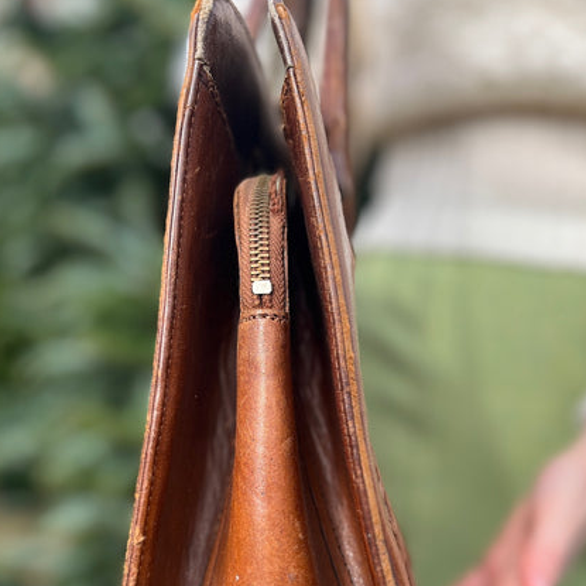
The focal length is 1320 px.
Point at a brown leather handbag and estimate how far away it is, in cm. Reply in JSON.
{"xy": [264, 477], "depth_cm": 40.3}
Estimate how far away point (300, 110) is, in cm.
39.6
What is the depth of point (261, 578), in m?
0.404
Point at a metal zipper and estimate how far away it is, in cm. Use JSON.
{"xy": [260, 237], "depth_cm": 40.6}
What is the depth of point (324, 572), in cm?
41.9
